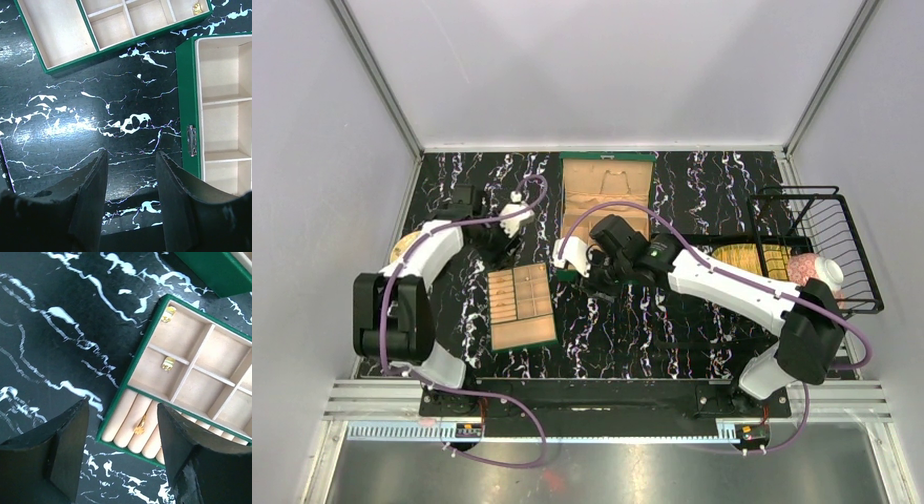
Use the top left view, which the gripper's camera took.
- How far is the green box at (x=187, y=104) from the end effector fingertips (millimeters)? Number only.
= 132
